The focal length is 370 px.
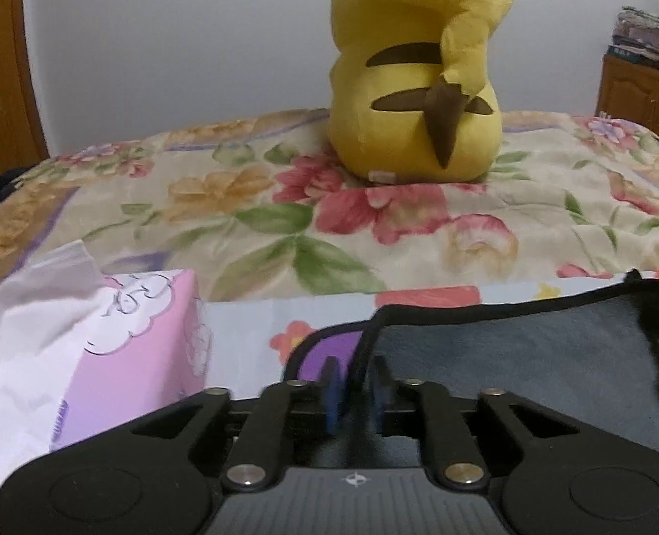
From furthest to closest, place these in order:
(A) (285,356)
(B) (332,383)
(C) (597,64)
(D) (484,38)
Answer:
(C) (597,64), (D) (484,38), (A) (285,356), (B) (332,383)

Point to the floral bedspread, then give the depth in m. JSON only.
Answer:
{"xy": [255, 215], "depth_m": 0.386}

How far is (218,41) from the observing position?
3.728 feet

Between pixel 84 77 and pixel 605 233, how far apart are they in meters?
1.705

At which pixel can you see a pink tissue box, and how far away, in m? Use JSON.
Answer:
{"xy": [141, 329], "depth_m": 0.150}

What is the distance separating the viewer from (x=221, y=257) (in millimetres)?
330

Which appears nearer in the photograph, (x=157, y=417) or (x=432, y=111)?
(x=157, y=417)

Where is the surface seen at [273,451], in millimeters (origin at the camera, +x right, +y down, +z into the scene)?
(-12, 36, 66)

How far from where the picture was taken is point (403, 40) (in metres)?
0.360

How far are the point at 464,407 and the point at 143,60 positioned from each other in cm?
153.8

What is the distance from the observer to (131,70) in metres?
1.142

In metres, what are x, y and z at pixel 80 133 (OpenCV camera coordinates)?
(-1.087, -0.580, 1.251)

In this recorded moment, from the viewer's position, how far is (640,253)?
0.310 meters

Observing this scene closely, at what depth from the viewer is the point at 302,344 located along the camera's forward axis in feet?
0.700

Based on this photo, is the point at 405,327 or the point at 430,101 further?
the point at 430,101

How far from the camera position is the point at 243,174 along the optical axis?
0.480 meters

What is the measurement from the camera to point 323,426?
0.094m

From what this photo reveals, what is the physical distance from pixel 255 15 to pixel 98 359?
1362mm

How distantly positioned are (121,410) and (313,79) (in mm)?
1374
